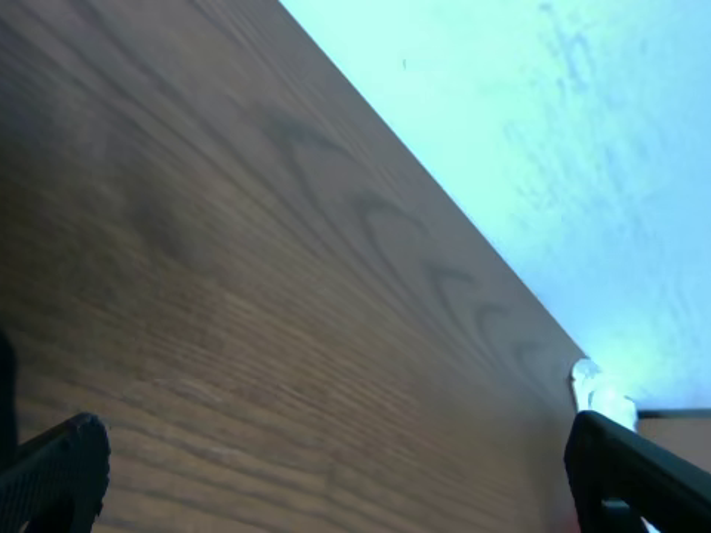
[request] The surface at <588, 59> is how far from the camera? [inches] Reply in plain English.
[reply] The camera sees the surface at <588, 59> at a depth of 13.7 inches.
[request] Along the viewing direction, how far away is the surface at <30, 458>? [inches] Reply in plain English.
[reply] The z-distance from the camera to the surface at <30, 458> is 2.7 inches.
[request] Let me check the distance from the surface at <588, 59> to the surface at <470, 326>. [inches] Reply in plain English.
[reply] Going straight from the surface at <588, 59> to the surface at <470, 326> covers 9.5 inches.
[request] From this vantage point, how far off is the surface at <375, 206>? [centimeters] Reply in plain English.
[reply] From the viewpoint of this photo, the surface at <375, 206> is 37.3 centimeters away.
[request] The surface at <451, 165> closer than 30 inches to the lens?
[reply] Yes
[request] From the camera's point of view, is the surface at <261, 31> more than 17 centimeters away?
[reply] Yes
